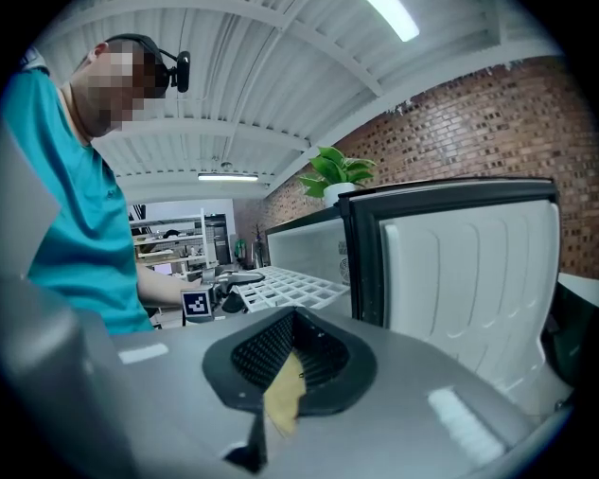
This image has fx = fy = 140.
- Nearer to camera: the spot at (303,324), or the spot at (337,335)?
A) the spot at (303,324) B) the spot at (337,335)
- B
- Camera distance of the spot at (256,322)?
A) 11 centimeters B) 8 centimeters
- B
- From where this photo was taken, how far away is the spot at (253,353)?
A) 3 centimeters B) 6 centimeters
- B
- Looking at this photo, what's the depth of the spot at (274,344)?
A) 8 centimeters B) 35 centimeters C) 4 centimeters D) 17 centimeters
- A
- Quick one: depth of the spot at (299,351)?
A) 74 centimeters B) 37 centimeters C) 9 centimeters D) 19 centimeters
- C
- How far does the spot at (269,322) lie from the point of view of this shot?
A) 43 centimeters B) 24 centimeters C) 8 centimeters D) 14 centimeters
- C
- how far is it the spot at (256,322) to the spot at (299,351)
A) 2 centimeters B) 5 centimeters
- B
